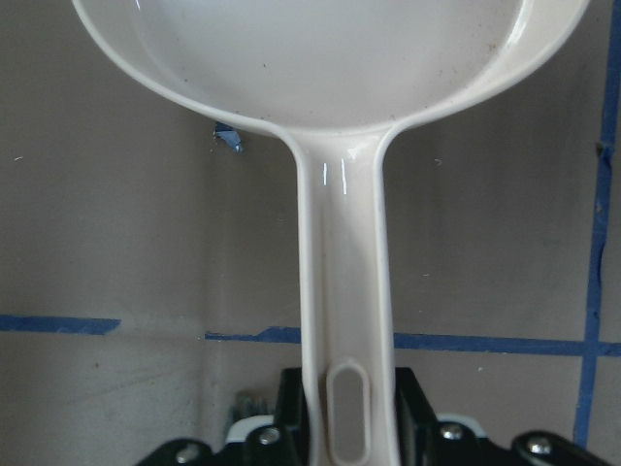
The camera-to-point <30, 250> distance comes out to 26.0 cm.
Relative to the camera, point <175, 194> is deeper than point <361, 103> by 5.4 cm.
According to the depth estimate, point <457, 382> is 27.8 cm from the camera.
